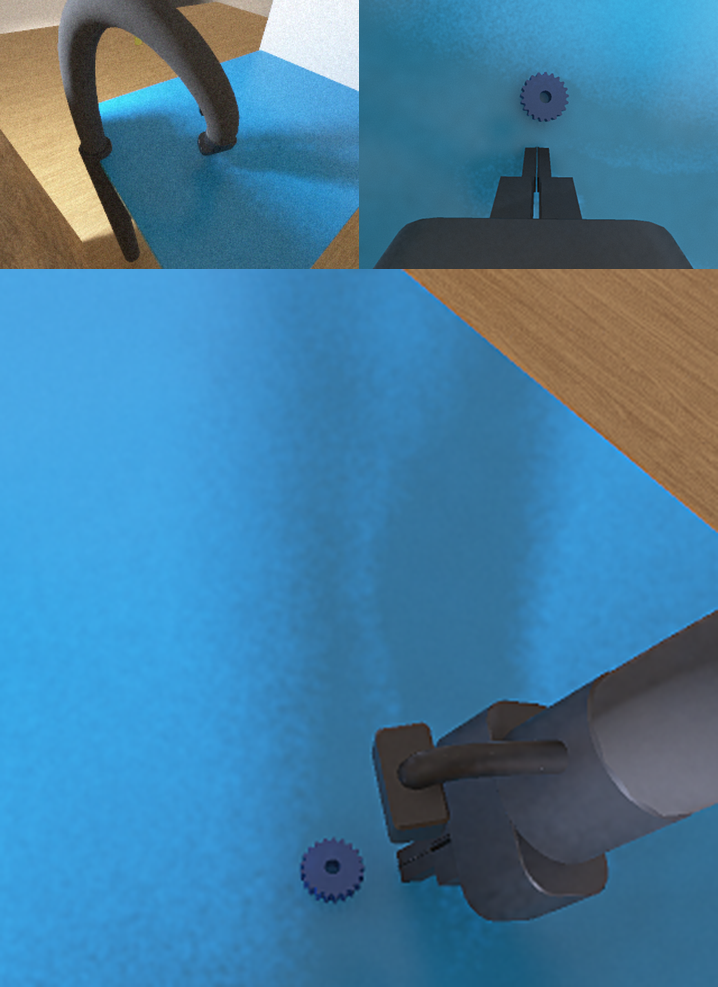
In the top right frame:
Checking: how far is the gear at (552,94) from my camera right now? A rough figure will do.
0.12m
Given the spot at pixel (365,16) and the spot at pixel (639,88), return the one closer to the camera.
the spot at pixel (365,16)
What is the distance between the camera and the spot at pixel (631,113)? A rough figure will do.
0.15m
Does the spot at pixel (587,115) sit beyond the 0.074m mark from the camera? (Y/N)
Y
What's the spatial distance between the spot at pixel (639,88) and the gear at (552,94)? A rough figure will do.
0.08m
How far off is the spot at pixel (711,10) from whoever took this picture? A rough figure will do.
0.16m
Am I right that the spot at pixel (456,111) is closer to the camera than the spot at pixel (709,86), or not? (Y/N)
Y
